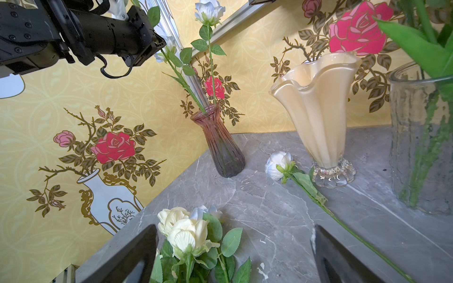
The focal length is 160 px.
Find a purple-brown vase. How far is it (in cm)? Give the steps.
Location: (227, 154)
Opposite edges: (206, 112), (237, 173)
Apparent span = √((237 − 206)² + (173 − 112)²) = 68 px
Actual span ≈ 20.8 cm
Depth = focal length × actual span ÷ apparent span = 160 × 20.8 ÷ 68 = 48.9 cm
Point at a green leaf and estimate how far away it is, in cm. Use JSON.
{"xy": [232, 239], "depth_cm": 30.2}
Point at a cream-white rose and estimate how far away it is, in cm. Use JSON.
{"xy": [169, 216], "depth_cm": 34.2}
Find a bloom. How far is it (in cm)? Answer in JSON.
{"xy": [114, 147], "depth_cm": 58.8}
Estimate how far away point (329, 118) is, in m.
0.271
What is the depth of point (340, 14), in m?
0.388
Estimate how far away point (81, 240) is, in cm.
52.5
